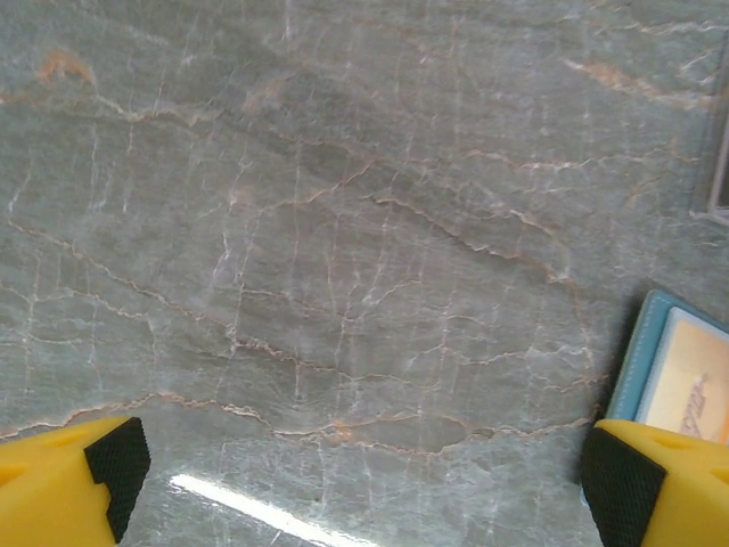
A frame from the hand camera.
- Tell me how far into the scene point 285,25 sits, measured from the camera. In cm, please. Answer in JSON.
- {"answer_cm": 18.8}
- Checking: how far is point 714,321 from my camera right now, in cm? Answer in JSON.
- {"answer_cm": 21.6}
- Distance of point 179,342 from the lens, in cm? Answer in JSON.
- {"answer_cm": 17.7}
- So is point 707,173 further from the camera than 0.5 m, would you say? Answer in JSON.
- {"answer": false}
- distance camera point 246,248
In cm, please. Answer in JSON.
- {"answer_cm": 18.3}
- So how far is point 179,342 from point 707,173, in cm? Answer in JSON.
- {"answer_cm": 26.5}
